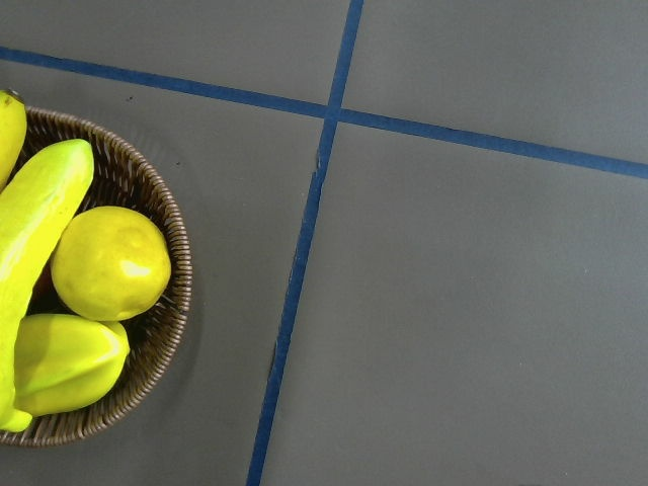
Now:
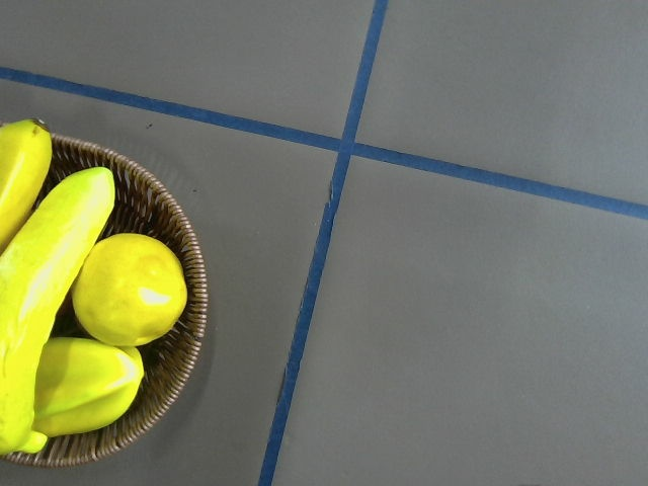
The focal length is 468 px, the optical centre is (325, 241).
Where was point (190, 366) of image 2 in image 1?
[176, 340]
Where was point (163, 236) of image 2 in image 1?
[146, 210]
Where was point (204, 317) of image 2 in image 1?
[188, 290]
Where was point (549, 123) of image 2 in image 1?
[542, 81]
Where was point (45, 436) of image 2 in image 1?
[29, 415]
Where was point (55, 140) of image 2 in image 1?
[30, 112]
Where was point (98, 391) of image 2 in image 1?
[81, 367]
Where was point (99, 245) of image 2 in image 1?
[78, 218]
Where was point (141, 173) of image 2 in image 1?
[119, 144]
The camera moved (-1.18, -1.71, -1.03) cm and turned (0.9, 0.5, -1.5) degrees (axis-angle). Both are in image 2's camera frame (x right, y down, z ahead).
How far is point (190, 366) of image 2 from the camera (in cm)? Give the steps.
Same point in image 1: (176, 340)
Lens distortion: small
Without the rotation = (176, 340) rotated by (-0.9, -0.5, 1.5) degrees = (168, 344)
Disparity in x = 168 - 190 = -22 px
Pixels from centre = 168 - 325 = -157 px
Depth = (focal length * move right - pixels from centre * move ahead) / disparity = (468 * (-1.18) - (-157) * (-1.03)) / (-22) = (-552.24 - 161.71) / (-22) = -713.95 / (-22) = 32.5 cm
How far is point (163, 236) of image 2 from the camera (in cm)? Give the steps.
Same point in image 1: (146, 210)
Lens distortion: small
Without the rotation = (146, 210) rotated by (-0.9, -0.5, 1.5) degrees = (142, 213)
Disparity in y = 213 - 236 = -23 px
Pixels from centre = 213 - 241 = -28 px
Depth = (focal length * move down - pixels from centre * move ahead) / disparity = (468 * (-1.71) - (-28) * (-1.03)) / (-23) = (-800.28 - 28.84) / (-23) = -829.12 / (-23) = 36.0 cm
